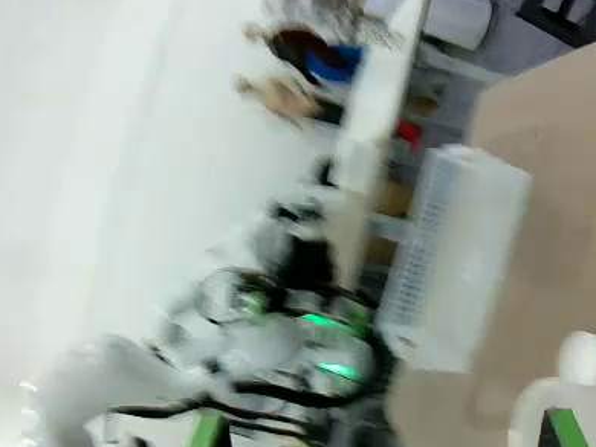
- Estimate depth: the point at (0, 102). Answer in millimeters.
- Roughly 4205 mm.
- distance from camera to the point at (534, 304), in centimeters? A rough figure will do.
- The camera is 55 cm from the point at (534, 304).
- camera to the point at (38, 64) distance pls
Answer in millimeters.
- 4230 mm or so.
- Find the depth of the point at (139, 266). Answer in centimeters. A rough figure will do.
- Its depth is about 446 cm.
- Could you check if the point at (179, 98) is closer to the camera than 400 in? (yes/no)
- yes
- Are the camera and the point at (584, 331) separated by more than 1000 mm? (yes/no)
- no
